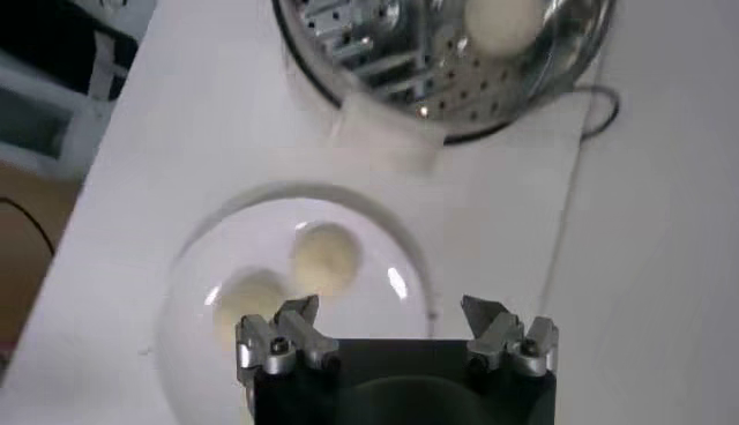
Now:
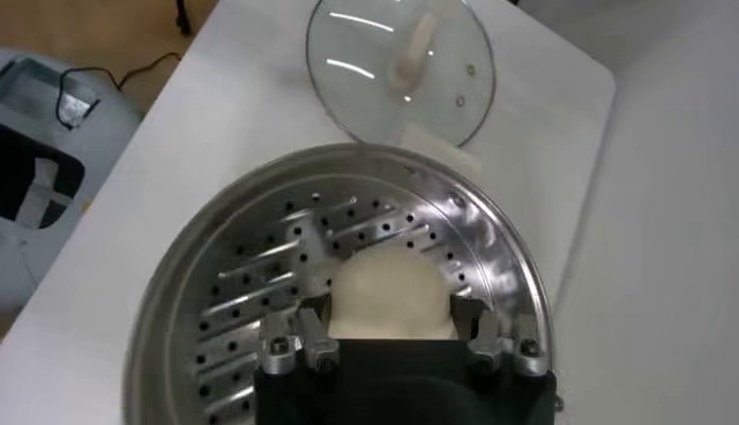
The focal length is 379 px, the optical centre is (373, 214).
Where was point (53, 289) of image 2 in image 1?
[156, 39]
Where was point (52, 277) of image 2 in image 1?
[153, 29]
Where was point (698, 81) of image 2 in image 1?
out of view
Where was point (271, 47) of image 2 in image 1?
out of view
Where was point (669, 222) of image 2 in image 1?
out of view
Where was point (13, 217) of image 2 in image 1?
[85, 91]
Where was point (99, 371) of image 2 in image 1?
[207, 105]
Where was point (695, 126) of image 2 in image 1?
out of view
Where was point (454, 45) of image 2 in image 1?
out of view
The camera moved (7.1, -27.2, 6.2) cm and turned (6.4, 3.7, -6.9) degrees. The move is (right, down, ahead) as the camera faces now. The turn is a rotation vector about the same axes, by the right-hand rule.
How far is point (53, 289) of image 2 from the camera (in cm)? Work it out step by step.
In image 1: (156, 39)
Lens distortion: small
Corrected for the turn = (156, 39) rotated by (-6.4, -3.7, 6.9) degrees = (154, 57)
Parallax in y = 57 - 289 = -232 px
Pixels from centre = 57 - 214 = -157 px
Depth = (focal length · move down - pixels from centre · move ahead) / parallax = (379 · (-27.2) - (-157) · 6.2) / (-232) = (-10308.8 - (-973.4)) / (-232) = -9335.4 / (-232) = 40.2 cm
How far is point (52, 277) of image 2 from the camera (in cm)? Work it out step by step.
In image 1: (153, 29)
Lens distortion: small
Corrected for the turn = (153, 29) rotated by (-6.4, -3.7, 6.9) degrees = (153, 47)
Parallax in y = 47 - 277 = -230 px
Pixels from centre = 47 - 214 = -167 px
Depth = (focal length · move down - pixels from centre · move ahead) / parallax = (379 · (-27.2) - (-167) · 6.2) / (-230) = (-10308.8 - (-1035.4)) / (-230) = -9273.4 / (-230) = 40.3 cm
